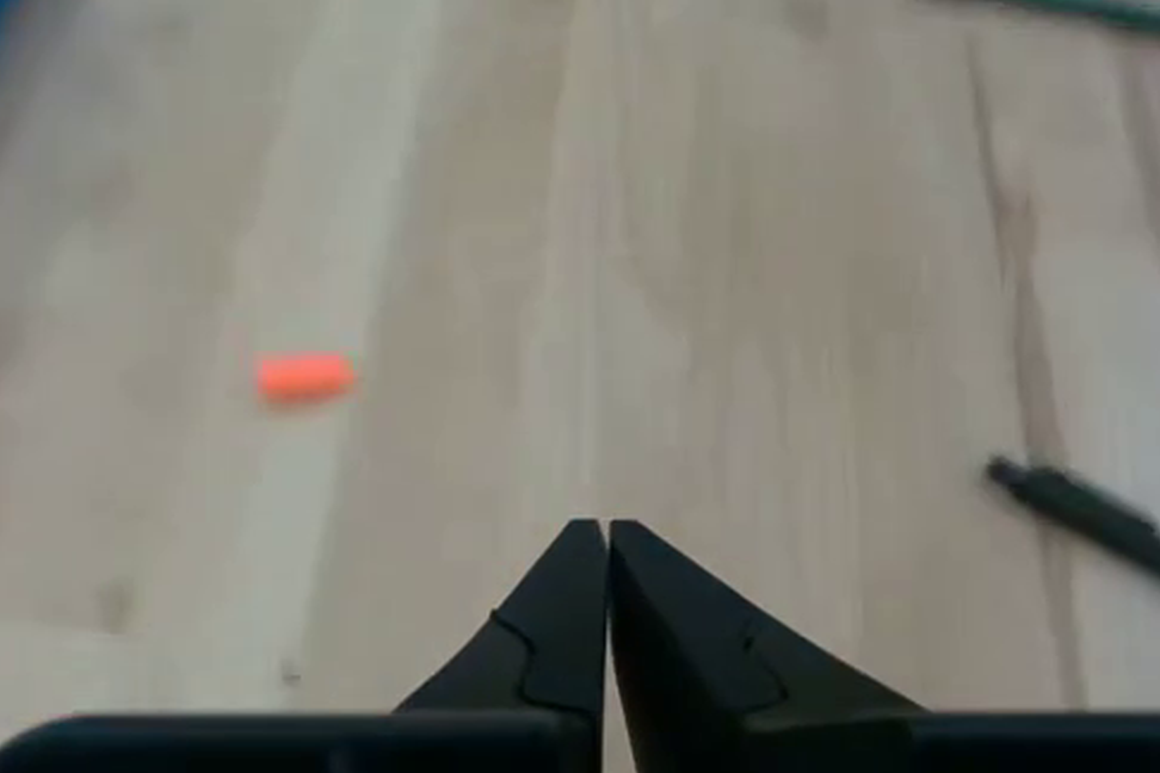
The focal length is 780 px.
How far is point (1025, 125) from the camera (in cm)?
25.2
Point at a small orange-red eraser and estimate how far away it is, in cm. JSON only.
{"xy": [299, 378], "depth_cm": 22.0}
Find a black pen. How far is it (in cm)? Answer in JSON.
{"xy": [1046, 490], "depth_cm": 19.6}
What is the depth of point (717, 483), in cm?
20.8
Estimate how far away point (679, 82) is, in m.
0.265
